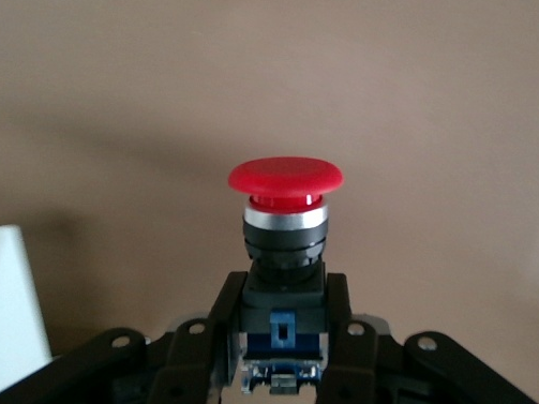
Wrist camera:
| required jaw opening for the red button | 37 millimetres |
| the red button distance from lens | 130 millimetres |
